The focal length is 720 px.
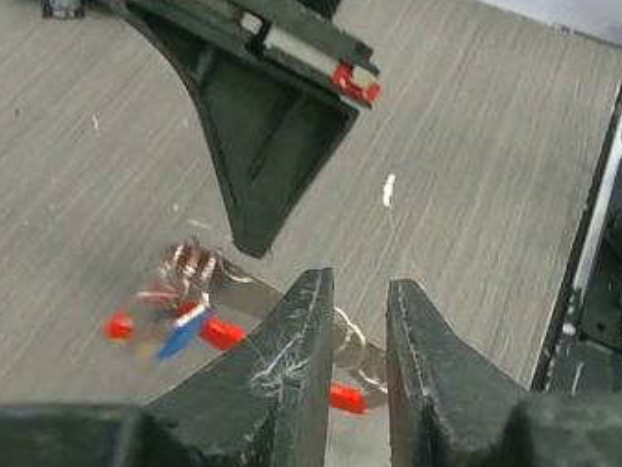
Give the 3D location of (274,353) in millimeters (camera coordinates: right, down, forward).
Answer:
(-5, 16, 99)

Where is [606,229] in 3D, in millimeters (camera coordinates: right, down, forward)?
(231, -3, 547)

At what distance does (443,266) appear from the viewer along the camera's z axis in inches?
21.17

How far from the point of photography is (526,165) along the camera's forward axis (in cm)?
60.0

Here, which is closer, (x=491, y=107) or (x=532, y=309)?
(x=532, y=309)

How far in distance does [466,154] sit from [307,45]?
0.37 m

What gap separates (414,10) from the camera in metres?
0.71

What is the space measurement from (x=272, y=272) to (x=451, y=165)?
0.18 metres

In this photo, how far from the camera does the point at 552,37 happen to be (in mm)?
701

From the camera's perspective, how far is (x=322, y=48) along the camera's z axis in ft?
0.86

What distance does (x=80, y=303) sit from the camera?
1.663ft

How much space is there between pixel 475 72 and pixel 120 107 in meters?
0.32

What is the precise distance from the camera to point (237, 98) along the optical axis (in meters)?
0.28

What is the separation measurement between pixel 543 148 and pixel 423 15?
19.4cm

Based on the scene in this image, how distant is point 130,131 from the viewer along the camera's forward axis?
59.9cm

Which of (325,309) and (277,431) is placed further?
(325,309)

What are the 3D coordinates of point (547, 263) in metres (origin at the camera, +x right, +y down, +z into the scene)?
(0.182, 0.023, 0.544)

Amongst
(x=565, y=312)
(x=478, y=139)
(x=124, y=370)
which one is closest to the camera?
(x=124, y=370)

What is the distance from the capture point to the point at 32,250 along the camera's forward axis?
0.53 metres

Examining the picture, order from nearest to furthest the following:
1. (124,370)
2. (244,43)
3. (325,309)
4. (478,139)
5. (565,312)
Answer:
(325,309), (244,43), (124,370), (565,312), (478,139)

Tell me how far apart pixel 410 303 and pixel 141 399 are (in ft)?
1.25

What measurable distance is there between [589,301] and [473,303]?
8.6 cm

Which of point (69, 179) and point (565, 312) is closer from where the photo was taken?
point (565, 312)
